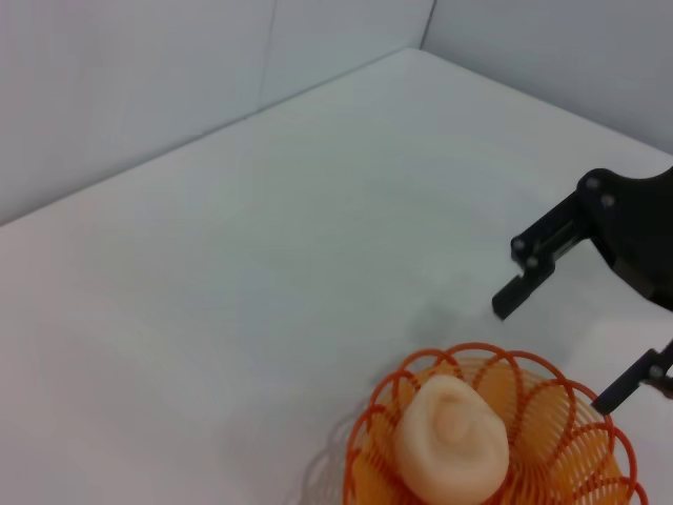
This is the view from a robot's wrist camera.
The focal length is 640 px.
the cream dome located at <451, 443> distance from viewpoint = 30 cm
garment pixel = not in frame
